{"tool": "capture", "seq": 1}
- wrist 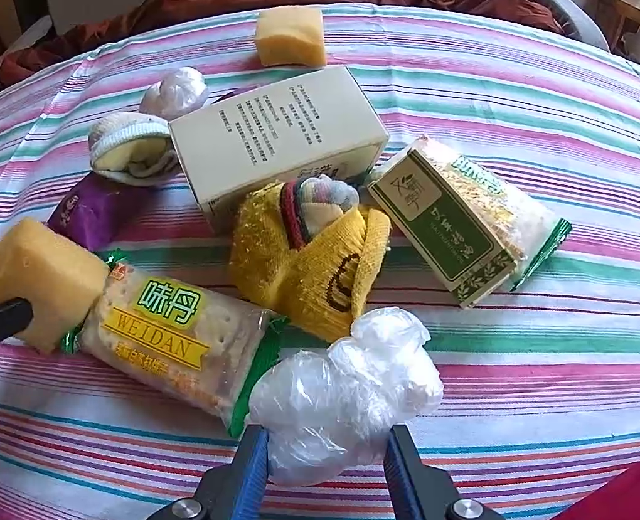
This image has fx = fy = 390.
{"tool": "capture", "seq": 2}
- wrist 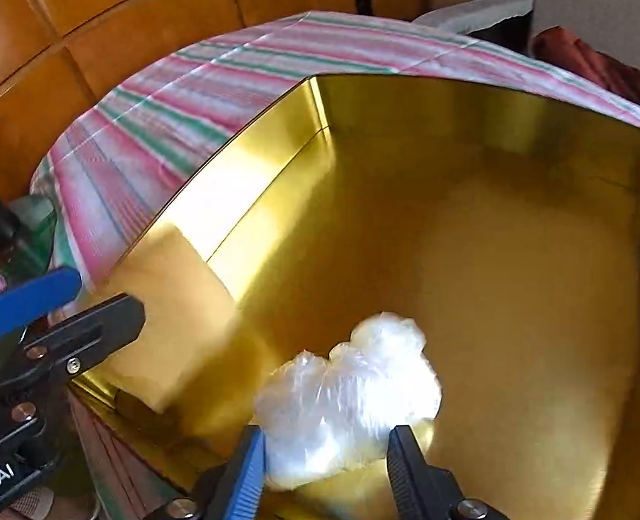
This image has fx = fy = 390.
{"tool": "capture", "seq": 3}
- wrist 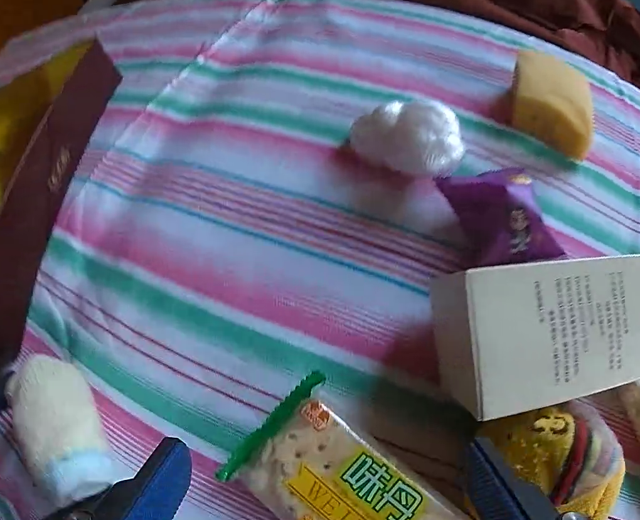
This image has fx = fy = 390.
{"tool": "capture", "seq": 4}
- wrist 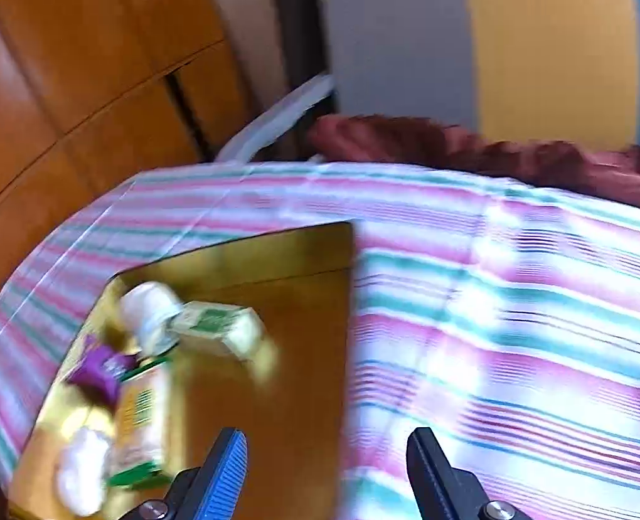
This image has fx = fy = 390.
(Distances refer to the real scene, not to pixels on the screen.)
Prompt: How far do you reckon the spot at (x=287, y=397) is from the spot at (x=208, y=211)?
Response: Roughly 32.5 cm in a straight line.

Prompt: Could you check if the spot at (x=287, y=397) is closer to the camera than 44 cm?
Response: Yes.

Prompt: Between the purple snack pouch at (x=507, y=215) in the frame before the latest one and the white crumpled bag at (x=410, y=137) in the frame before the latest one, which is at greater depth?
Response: The white crumpled bag, by depth.

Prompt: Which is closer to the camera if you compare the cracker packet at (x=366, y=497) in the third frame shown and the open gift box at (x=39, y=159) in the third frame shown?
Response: It looks like the cracker packet is nearer.

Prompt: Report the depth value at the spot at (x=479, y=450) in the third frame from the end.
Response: The depth is 13.5 cm.

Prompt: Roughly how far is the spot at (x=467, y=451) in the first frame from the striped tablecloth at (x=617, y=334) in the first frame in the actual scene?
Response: That's roughly 11.3 cm.

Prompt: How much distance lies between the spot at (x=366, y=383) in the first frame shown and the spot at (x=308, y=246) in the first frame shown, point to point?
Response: Close to 6.4 cm.

